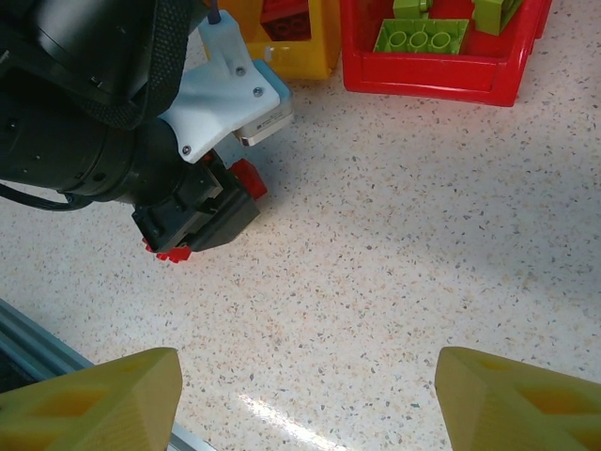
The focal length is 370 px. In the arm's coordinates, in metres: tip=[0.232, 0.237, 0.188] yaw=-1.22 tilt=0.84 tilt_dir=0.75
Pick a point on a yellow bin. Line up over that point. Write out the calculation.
Yellow bin: at (301, 60)
Where the gripper would land: (409, 349)
Offset right in the image ≈ -0.057 m
Offset up in the image ≈ 0.221 m
Image right, in the arm's axes = (cos(yaw), sin(yaw)) = (cos(-1.22), sin(-1.22)) = (0.344, -0.939)
Image up, in the arm's axes = (-sin(yaw), cos(yaw)) = (0.939, 0.344)
Move = offset right * image right + offset up * image up = -0.057 * (0.344, -0.939) + 0.221 * (0.939, 0.344) = (0.188, 0.130) m
New position = tip + move = (0.232, 0.237) + (0.188, 0.130) = (0.420, 0.367) m
Distance to move = sqrt(0.188^2 + 0.130^2) = 0.229 m
Lined up before moving (within 0.02 m)? 0.229 >= 0.02, so no
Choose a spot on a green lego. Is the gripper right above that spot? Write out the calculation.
Green lego: at (401, 35)
Where the gripper would land: (409, 349)
Offset right in the image ≈ 0.019 m (as if seen from straight overhead; perspective puts the point's pixel left of the landing spot)
Offset up in the image ≈ 0.229 m
Image right, in the arm's axes = (cos(yaw), sin(yaw)) = (cos(-1.22), sin(-1.22)) = (0.344, -0.939)
Image up, in the arm's axes = (-sin(yaw), cos(yaw)) = (0.939, 0.344)
Move = offset right * image right + offset up * image up = 0.019 * (0.344, -0.939) + 0.229 * (0.939, 0.344) = (0.222, 0.061) m
New position = tip + move = (0.232, 0.237) + (0.222, 0.061) = (0.454, 0.298) m
Distance to move = sqrt(0.222^2 + 0.061^2) = 0.230 m
Lined up (within 0.02 m)? 0.230 >= 0.02, so no
